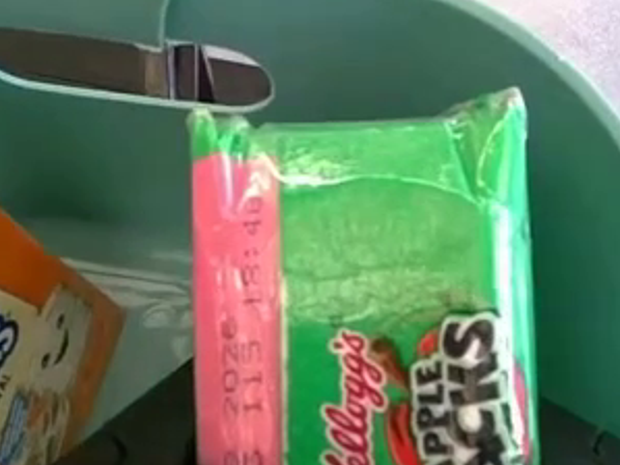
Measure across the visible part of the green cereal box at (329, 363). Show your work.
True span ≈ 3.5 cm
Edge pixels: (196, 364), (534, 363)
Span in pixels = √((534 - 196)² + (364 - 363)²) = 338 px
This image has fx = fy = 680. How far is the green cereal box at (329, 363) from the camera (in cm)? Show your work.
Distance = focal length × true span / span in pixels = 680 × 3.5 / 338 = 7.0 cm
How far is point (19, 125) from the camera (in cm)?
15.5
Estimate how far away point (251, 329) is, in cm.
7.0
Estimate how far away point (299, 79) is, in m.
0.12
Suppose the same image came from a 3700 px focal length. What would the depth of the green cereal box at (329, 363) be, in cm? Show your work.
Distance = focal length × true span / span in pixels = 3700 × 3.5 / 338 = 38.3 cm
